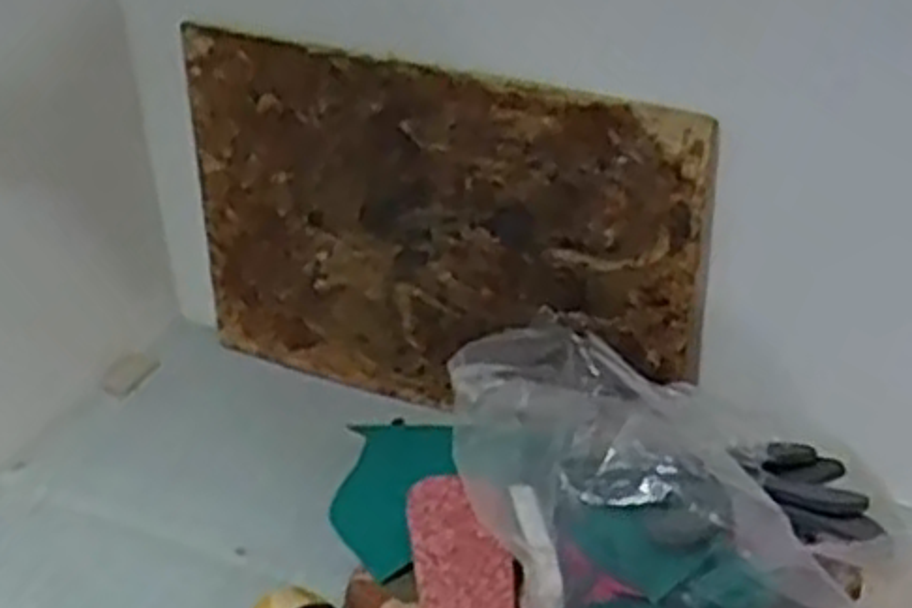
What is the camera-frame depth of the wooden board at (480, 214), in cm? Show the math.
Opposite edges: (201, 194), (706, 284)
True size parallel to the image plane ≈ 34.8 cm
Size in pixels = √((706 − 201)² + (284 − 194)²) = 513 px
Focal length ≈ 1170 px
Depth = focal length × true size / size in pixels = 1170 × 34.8 / 513 = 79.4 cm
